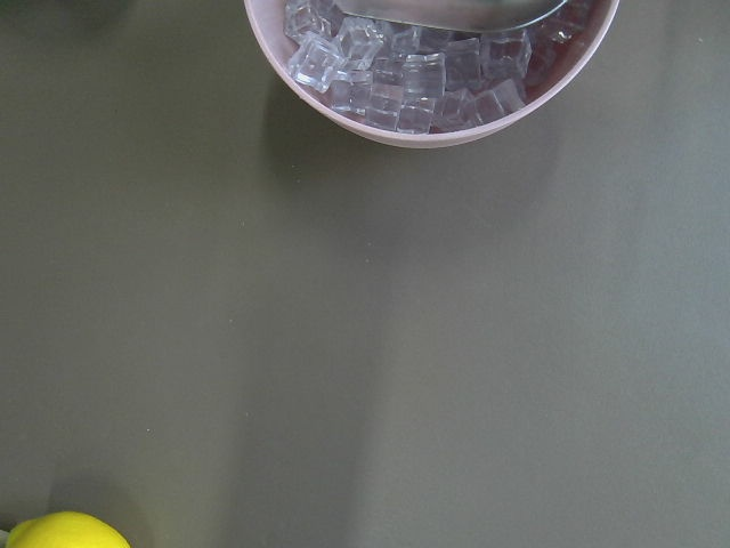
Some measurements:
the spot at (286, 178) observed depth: 373 millimeters.
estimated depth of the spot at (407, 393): 354 millimeters.
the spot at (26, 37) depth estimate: 401 millimeters.
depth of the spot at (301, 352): 363 millimeters.
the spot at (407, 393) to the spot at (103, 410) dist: 215 millimeters.
